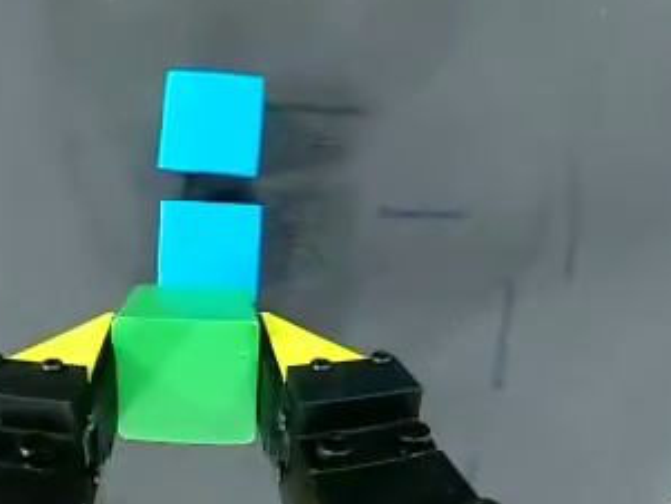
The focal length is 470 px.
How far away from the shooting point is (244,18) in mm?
156

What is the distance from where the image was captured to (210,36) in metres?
0.154

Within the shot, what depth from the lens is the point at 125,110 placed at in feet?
0.497

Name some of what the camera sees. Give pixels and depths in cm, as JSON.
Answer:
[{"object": "green cube", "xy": [186, 389], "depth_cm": 9.3}]

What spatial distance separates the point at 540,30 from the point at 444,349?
139mm

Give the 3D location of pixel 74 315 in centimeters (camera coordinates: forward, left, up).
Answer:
(15.7, 9.5, -2.8)

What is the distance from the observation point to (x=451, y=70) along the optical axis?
17.3 cm

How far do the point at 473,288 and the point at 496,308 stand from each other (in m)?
0.015

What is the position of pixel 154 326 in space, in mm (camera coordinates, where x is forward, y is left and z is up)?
(90, 35, -16)

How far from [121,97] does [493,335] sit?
0.175 meters

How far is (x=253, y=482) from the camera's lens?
0.178 meters

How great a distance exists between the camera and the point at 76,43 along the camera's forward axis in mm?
144

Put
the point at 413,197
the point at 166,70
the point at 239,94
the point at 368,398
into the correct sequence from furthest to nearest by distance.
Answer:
the point at 413,197 → the point at 166,70 → the point at 239,94 → the point at 368,398

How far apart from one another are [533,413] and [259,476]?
124mm

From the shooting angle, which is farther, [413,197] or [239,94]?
[413,197]

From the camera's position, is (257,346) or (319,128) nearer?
(257,346)

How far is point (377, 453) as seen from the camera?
0.074 meters

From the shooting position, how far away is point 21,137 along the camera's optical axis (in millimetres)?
145
